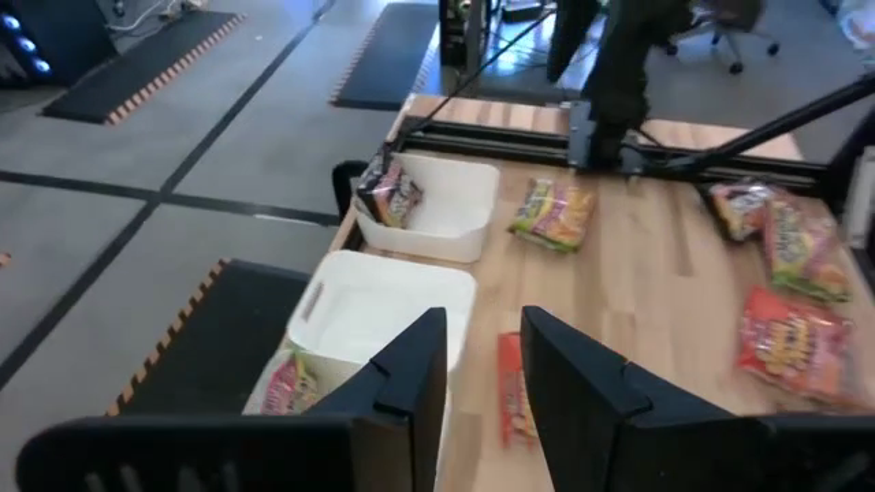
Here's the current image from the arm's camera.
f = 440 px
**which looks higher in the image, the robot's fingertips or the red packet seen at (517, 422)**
The robot's fingertips.

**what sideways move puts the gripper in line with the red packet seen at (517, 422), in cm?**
Right: 7.1 centimeters.

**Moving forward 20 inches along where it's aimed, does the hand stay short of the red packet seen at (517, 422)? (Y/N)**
N.

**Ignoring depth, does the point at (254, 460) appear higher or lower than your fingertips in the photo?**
Lower.

